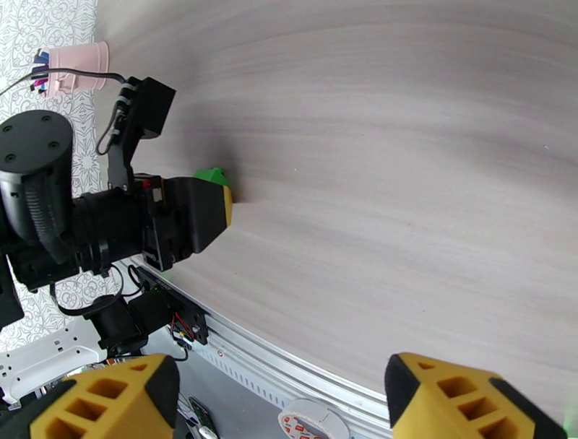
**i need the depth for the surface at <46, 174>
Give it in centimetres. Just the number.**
11.2

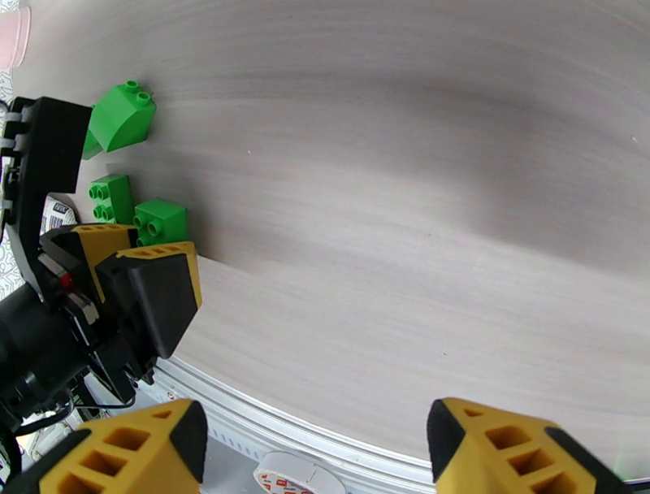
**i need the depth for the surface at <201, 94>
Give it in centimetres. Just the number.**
15.9

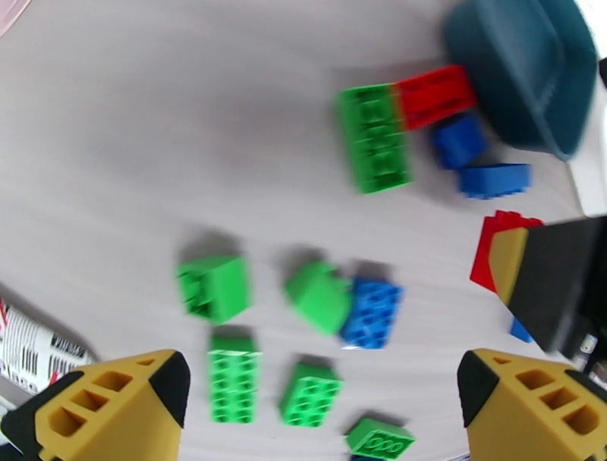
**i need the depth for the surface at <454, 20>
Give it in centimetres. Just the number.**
18.6

